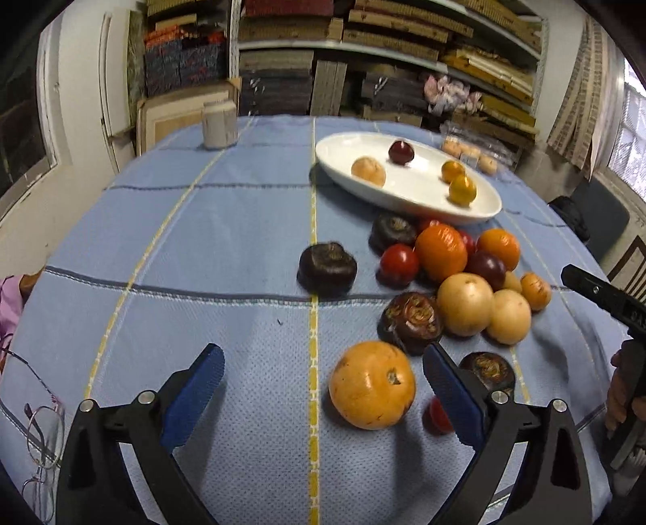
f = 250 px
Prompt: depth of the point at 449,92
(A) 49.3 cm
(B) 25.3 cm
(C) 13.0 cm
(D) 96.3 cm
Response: (D) 96.3 cm

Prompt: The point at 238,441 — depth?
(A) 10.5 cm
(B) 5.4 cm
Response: (A) 10.5 cm

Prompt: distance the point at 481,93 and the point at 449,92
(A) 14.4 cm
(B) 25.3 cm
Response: (B) 25.3 cm

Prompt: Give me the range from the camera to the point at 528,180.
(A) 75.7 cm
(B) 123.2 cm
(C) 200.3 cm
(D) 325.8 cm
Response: (B) 123.2 cm

